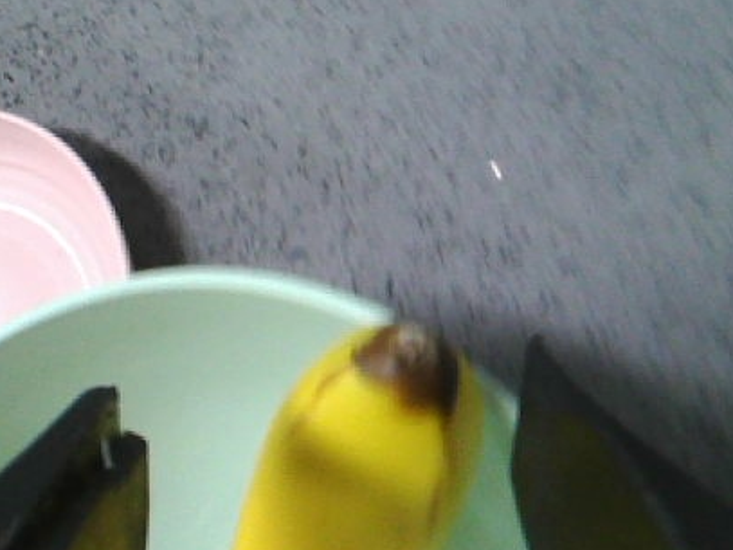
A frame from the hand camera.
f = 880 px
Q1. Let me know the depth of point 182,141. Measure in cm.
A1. roughly 31.4 cm

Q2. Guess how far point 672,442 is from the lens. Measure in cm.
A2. roughly 24.1 cm

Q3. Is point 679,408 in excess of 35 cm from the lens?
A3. no

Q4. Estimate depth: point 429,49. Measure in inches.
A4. roughly 11.7 in

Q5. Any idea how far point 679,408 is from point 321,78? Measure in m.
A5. roughly 0.155 m

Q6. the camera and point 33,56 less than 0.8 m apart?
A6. yes

